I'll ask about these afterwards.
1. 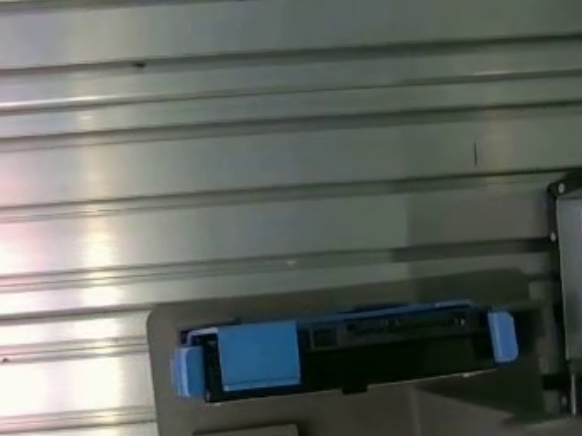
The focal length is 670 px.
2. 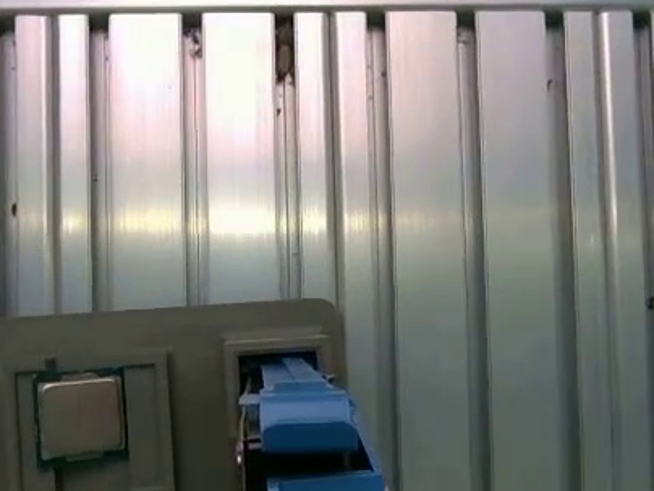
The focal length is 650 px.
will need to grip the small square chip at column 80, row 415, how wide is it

3.3 centimeters.

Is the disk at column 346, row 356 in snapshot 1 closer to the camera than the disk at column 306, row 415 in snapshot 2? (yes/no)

No.

